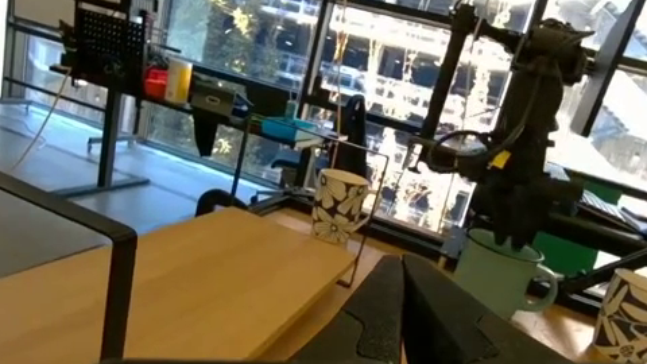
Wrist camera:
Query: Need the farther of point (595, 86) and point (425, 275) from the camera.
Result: Point (595, 86).
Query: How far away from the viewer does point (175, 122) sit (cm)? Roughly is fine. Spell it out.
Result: Three hundred sixty-five centimetres.
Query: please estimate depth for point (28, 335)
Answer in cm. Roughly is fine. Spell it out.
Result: Thirty centimetres.
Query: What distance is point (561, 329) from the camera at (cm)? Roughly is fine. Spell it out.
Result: Fifty-nine centimetres.
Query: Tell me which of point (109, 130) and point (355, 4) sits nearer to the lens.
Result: Point (109, 130).
